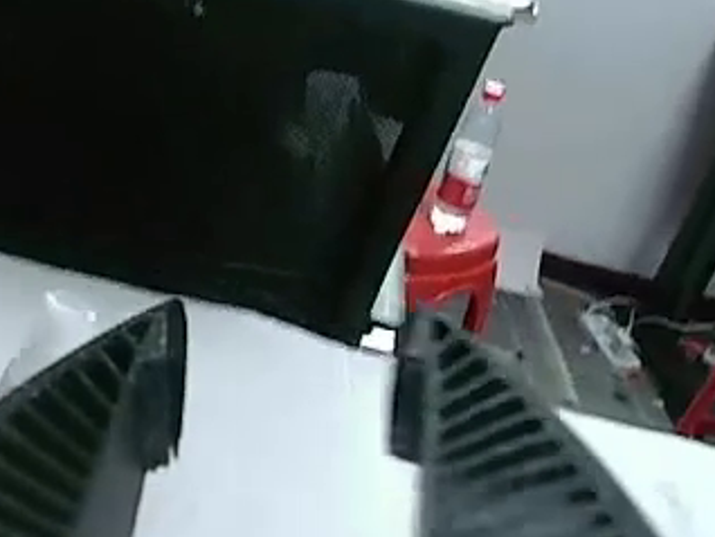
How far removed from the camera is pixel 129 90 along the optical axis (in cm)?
68.8

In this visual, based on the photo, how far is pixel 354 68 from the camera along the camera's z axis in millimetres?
660

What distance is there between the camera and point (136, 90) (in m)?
0.687

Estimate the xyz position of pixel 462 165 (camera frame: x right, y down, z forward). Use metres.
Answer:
(0.186, -0.185, 1.825)

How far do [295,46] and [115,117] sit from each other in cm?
14.8

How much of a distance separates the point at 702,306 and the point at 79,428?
244.5 centimetres

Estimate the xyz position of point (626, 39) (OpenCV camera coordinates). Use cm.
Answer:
(58.3, -50.1, 224.4)

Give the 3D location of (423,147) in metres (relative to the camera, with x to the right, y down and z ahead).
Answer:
(0.045, -0.082, 0.691)

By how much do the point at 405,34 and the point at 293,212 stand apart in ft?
0.549

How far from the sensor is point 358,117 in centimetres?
69.1

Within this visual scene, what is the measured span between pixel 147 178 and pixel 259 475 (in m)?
0.306

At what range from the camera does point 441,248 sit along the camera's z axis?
180.6cm

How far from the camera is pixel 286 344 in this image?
23.17 inches

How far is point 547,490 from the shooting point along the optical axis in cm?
9.7

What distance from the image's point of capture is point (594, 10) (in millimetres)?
2212

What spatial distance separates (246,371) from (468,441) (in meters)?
0.462

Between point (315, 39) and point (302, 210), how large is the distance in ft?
0.464

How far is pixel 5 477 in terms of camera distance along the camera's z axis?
96 mm
